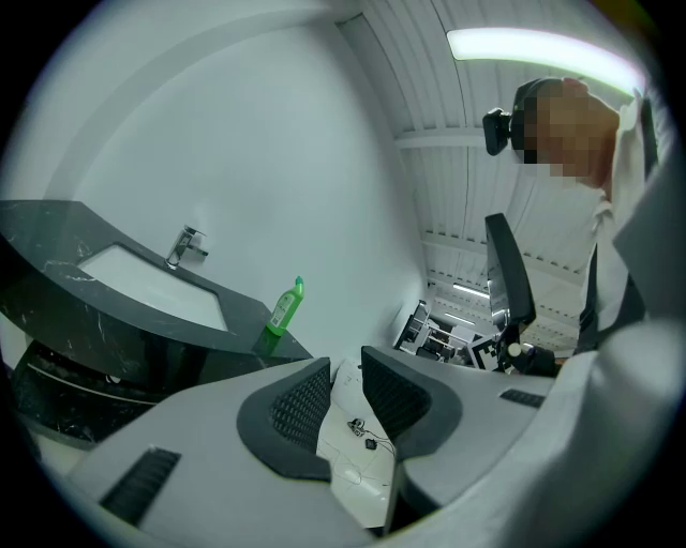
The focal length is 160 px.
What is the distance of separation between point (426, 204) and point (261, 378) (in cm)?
266.8

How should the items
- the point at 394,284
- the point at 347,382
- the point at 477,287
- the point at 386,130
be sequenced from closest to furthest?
the point at 386,130, the point at 347,382, the point at 394,284, the point at 477,287

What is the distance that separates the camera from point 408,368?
0.247 feet

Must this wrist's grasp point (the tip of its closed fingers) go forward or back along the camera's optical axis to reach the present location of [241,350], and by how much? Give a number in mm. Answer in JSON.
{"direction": "forward", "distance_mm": 227}

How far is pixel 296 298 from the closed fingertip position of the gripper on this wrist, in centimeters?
50.8

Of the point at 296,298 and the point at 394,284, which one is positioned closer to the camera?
the point at 296,298

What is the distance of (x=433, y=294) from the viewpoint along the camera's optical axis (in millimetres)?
4790

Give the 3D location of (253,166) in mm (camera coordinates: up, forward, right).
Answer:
(496, 624, -428)

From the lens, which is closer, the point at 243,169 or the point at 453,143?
the point at 243,169

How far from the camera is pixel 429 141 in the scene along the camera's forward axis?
1175mm

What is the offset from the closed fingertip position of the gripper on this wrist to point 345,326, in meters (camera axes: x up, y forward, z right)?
(-0.518, 1.508, 0.003)

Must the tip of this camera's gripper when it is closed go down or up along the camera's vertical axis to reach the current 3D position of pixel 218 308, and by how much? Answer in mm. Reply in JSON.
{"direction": "down", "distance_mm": 77}

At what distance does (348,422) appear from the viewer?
1.282 metres

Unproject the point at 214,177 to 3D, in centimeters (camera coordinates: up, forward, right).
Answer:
(40.3, 52.0, -55.0)

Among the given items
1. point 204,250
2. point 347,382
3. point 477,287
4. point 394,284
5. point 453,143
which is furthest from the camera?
point 477,287

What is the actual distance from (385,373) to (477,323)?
20.800 feet

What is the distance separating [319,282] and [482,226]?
93.73 inches

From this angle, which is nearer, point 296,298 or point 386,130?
point 296,298

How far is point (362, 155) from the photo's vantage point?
3.670 ft

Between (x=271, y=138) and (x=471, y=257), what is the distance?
11.222 ft

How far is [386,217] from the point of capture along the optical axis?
1622 mm

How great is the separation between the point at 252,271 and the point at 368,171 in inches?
45.50

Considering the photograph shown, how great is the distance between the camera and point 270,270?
862 millimetres

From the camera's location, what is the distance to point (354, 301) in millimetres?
1604

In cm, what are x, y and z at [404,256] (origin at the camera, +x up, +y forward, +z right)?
(22.8, 231.2, 88.8)

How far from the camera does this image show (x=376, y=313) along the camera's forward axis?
2.107 metres

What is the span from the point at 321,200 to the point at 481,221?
222.7 centimetres
